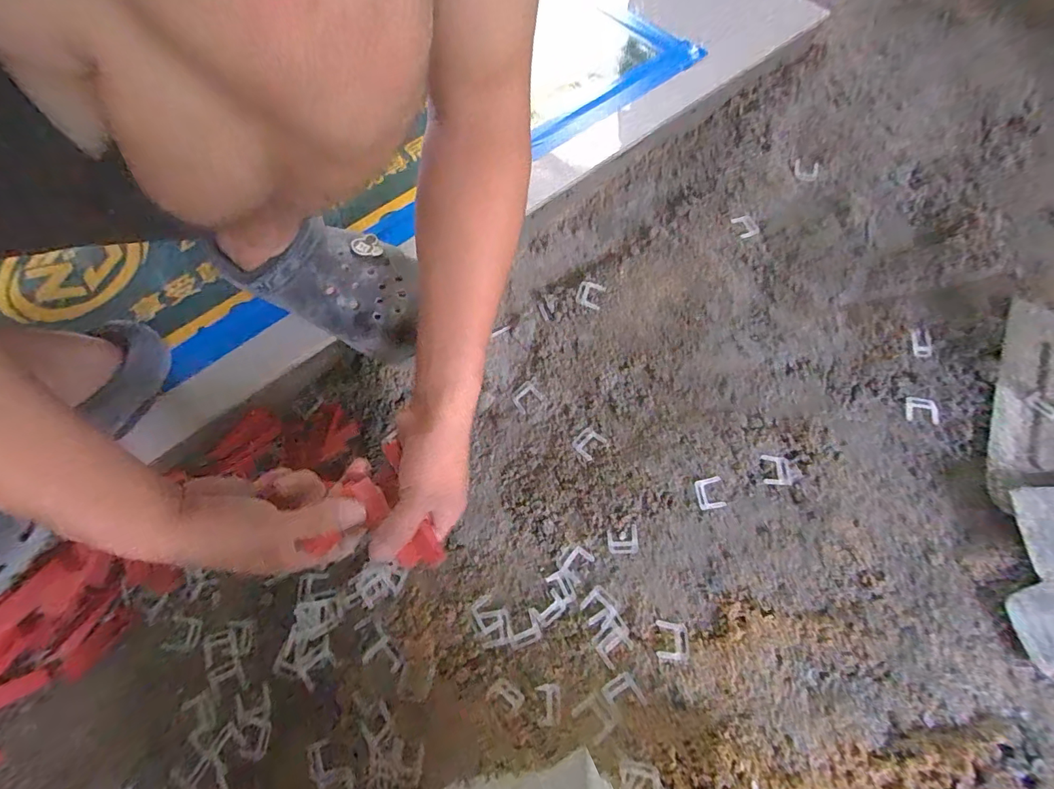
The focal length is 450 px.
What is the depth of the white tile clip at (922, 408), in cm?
50.1
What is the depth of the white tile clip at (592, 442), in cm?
50.3
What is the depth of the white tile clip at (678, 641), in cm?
41.9
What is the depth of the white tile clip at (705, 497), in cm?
47.3
